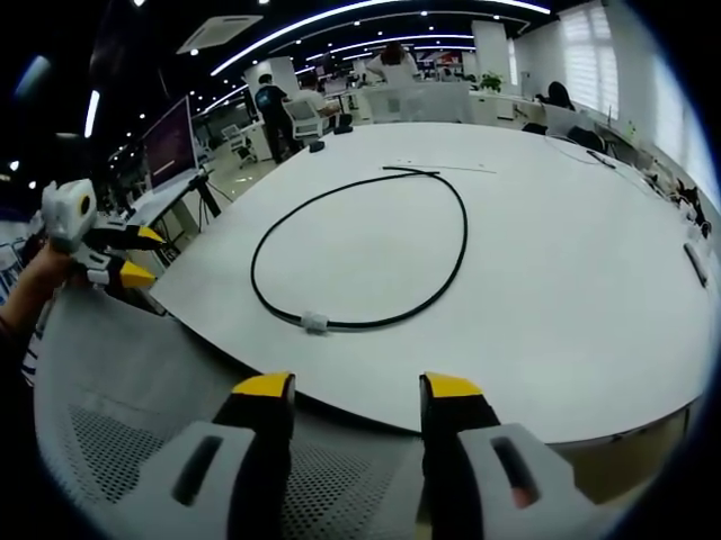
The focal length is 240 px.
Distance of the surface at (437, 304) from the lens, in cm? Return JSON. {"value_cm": 27.1}
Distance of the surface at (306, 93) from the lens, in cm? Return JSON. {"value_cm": 205.1}
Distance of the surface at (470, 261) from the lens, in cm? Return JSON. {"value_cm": 30.5}
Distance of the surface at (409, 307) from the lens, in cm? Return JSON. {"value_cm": 27.6}
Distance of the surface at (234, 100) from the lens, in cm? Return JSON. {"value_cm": 406.4}
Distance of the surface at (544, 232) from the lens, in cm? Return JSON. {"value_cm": 31.2}
